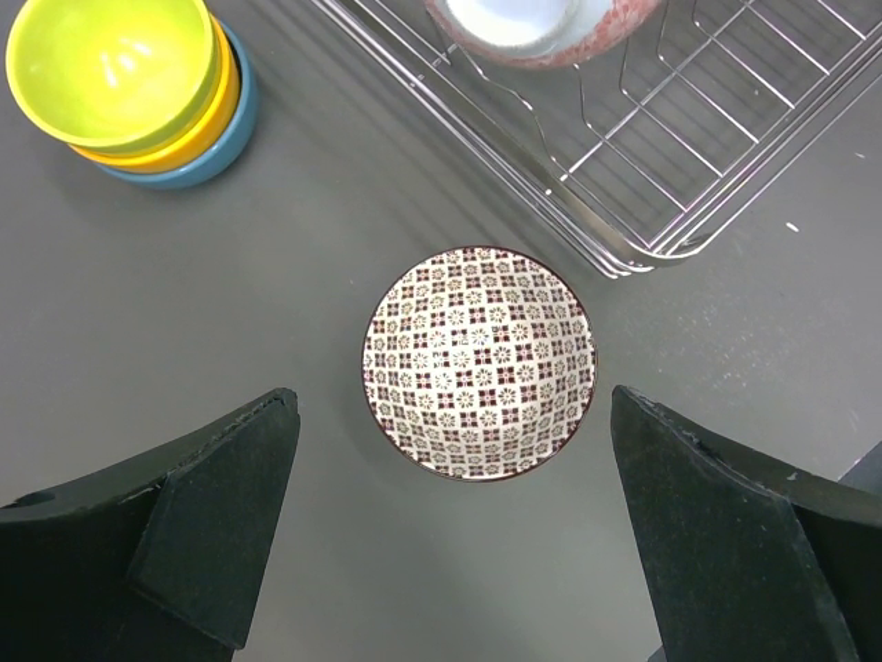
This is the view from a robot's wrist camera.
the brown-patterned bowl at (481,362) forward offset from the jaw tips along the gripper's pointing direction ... 8 centimetres.
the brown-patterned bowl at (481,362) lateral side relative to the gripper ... Right.
